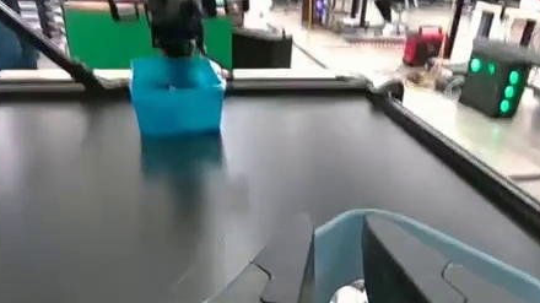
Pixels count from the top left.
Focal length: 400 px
Looking at this photo, what's the depth of the surface at (366,60)?
(A) 426 cm
(B) 873 cm
A
What distance is the surface at (131,253) from the camera at?
(A) 12 cm
(B) 24 cm
(C) 33 cm
(D) 17 cm
C
the surface at (331,206) further from lens than the surface at (533,15)
(A) No
(B) Yes
A
what is distance between the surface at (331,206) and the surface at (354,117)
(A) 17 cm
(B) 6 cm
(C) 30 cm
(D) 10 cm
C
